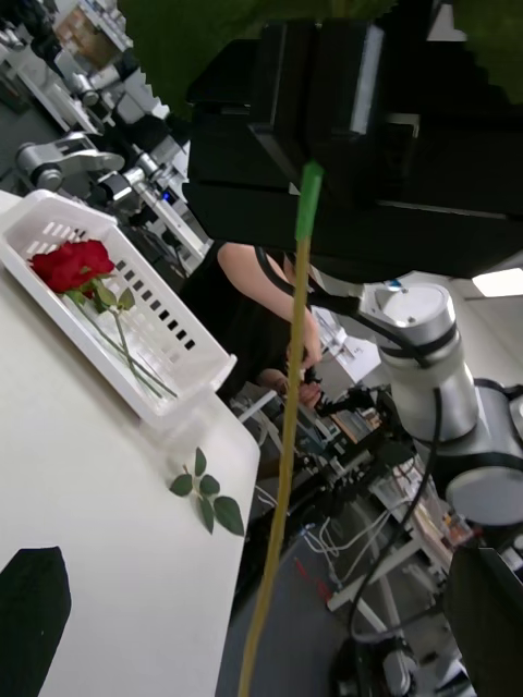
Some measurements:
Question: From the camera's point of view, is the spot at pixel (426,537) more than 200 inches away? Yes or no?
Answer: no

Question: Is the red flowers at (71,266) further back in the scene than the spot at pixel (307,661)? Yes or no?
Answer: no

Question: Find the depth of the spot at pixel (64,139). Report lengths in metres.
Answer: 1.936 metres

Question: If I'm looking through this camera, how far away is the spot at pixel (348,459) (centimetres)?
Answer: 104.5 centimetres

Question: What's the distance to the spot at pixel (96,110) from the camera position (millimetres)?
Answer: 2070 millimetres

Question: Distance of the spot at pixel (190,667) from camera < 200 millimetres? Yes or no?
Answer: no

